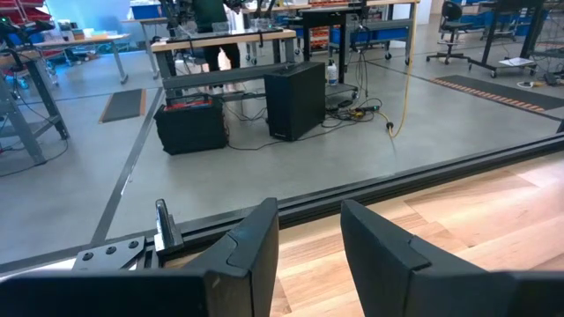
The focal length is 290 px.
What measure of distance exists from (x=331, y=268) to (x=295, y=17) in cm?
324.2

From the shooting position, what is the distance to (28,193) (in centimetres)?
208.7

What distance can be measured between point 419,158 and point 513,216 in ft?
6.452

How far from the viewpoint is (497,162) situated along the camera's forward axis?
1.313ft

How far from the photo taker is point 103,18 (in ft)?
15.760

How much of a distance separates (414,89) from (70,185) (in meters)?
3.725

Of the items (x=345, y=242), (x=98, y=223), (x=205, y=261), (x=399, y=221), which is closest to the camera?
(x=205, y=261)

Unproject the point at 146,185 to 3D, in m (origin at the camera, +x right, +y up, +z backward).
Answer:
(-1.002, -0.175, -2.064)

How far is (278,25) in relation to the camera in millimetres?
2841

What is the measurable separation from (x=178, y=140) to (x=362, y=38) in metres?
2.863

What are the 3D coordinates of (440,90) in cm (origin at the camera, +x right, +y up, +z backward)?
(190.1, 86.9, -346.2)

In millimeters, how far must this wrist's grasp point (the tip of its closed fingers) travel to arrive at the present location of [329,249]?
196

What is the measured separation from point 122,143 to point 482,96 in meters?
3.878

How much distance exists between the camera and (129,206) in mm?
1853

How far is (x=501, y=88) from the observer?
3343 millimetres

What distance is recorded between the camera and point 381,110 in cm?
302.4

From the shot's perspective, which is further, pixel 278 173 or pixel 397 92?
pixel 397 92

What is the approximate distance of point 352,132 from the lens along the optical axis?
102.86 inches

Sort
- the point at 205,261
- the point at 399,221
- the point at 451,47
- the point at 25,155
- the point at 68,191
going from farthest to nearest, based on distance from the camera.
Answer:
the point at 451,47, the point at 25,155, the point at 68,191, the point at 399,221, the point at 205,261

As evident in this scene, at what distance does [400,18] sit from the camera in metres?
4.856

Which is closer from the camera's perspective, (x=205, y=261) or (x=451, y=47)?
(x=205, y=261)

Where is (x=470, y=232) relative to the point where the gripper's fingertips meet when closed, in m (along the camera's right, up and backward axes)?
(0.186, -0.056, -0.188)

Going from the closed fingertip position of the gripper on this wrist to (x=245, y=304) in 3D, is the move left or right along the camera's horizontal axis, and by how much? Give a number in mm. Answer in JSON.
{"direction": "left", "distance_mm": 18}

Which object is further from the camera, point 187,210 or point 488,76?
point 488,76

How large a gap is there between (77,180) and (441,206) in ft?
8.439

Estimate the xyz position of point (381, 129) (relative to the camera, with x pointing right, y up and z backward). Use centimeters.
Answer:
(89.0, 29.8, -263.0)

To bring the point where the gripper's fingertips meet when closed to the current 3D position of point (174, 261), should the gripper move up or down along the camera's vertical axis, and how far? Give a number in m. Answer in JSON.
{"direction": "down", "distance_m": 0.082}
